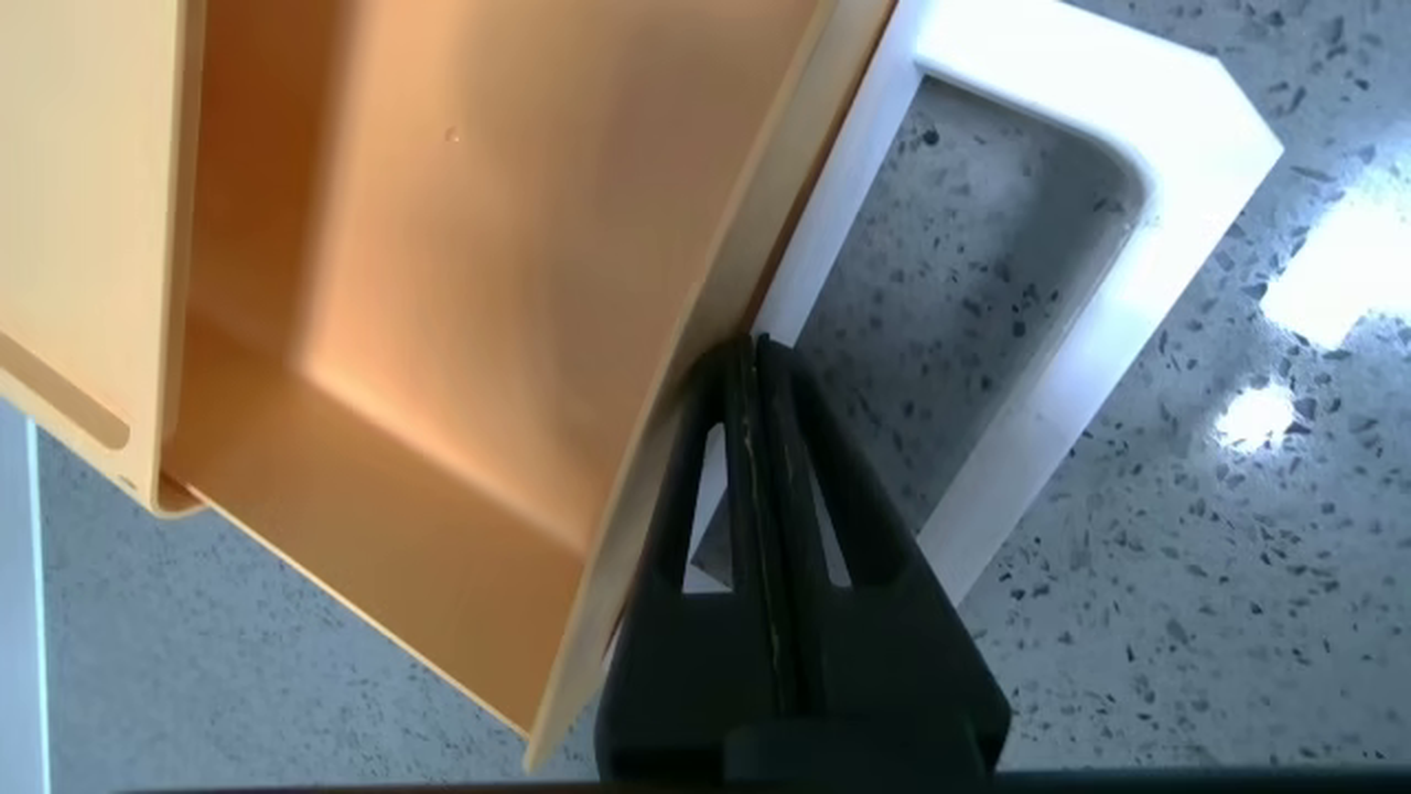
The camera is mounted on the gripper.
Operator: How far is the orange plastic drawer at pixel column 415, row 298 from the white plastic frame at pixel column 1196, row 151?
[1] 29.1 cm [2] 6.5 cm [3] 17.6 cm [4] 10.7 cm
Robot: [3]
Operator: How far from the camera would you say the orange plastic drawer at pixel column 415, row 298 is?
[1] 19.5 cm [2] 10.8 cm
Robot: [1]
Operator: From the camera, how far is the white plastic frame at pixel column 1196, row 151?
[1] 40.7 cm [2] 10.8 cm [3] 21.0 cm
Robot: [2]
